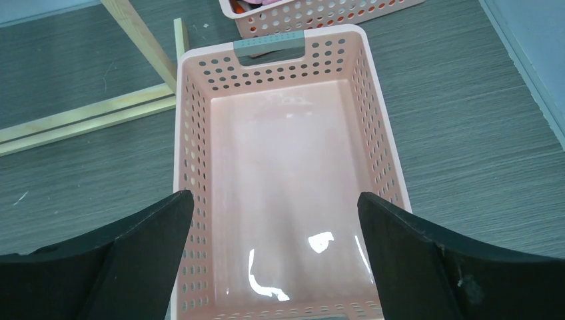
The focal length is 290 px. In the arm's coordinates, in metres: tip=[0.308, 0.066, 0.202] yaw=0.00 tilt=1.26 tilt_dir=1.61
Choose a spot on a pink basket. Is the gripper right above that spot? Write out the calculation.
Pink basket: at (285, 147)
Where the gripper would land: (299, 241)
Gap right in the picture ≈ -0.014 m
Gap up in the picture ≈ 0.116 m
Picture right, in the arm's axes = (cos(yaw), sin(yaw)) = (cos(0.00), sin(0.00)) = (1.000, 0.000)
Picture up, in the arm's axes = (-sin(yaw), cos(yaw)) = (0.000, 1.000)
Move = gap right × picture right + gap up × picture up = -0.014 × (1.000, 0.000) + 0.116 × (0.000, 1.000) = (-0.014, 0.116) m
Target = tip + move = (0.308, 0.066) + (-0.014, 0.116) = (0.294, 0.182) m
Length of the move = √((-0.014)² + 0.116²) = 0.117 m
Lined up (within 0.02 m)? 0.117 ≥ 0.02, so no
